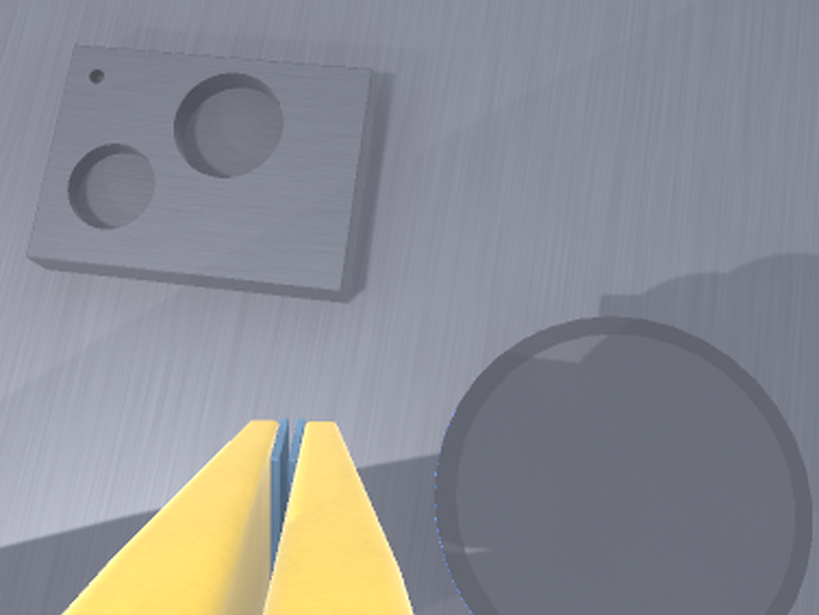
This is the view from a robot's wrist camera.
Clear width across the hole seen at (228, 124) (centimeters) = 3.4
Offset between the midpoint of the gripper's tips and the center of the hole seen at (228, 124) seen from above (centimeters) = 12.3
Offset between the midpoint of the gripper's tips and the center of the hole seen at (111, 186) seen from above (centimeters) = 12.7
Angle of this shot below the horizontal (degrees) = 78
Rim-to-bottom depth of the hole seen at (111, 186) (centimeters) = 0.9
